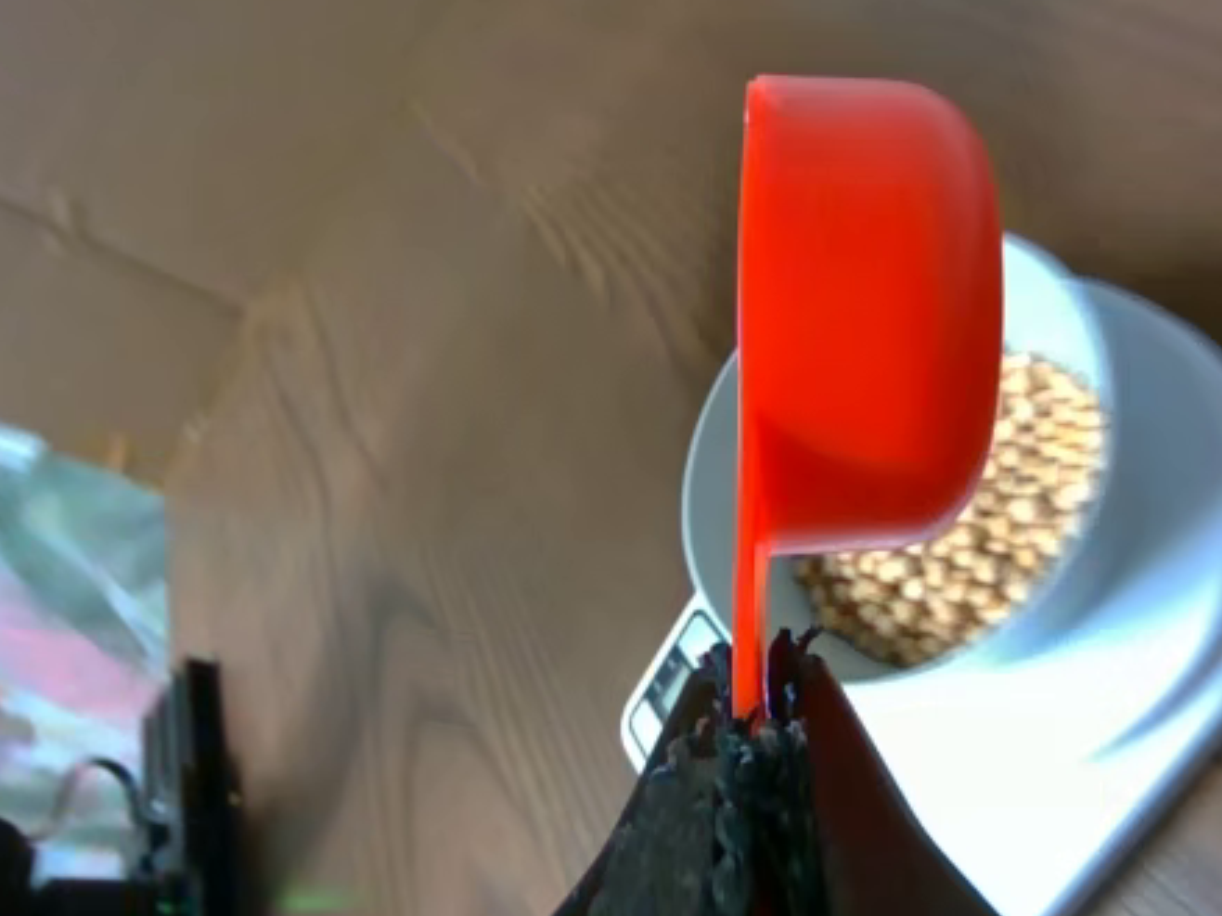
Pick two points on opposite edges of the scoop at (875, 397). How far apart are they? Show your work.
True size ≈ 2.8 cm
Endpoints: (739, 395), (995, 399)
Apparent size = sqrt((995 - 739)^2 + (399 - 395)^2) = 256 px
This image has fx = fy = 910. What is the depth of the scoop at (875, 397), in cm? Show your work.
Depth = focal length * true size / apparent size = 910 * 2.8 / 256 = 10.0 cm
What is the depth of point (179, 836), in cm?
50.7
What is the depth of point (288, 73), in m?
0.814
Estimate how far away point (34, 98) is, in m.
0.736
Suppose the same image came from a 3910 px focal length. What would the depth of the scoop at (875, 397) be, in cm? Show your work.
Depth = focal length * true size / apparent size = 3910 * 2.8 / 256 = 42.8 cm
